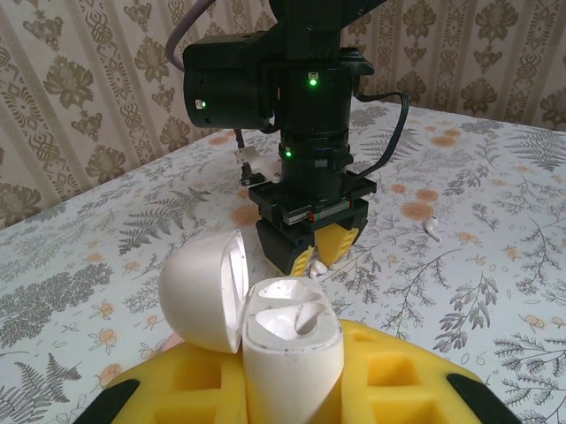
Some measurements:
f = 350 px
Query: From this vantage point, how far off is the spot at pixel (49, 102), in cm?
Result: 49.1 cm
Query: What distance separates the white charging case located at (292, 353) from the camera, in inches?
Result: 2.3 in
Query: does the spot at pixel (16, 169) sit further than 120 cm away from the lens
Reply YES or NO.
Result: NO
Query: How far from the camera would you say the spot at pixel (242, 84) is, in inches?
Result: 9.9 in
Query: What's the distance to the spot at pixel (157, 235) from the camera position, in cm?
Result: 44.4 cm
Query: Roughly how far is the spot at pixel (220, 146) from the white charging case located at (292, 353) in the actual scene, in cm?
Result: 62.7 cm
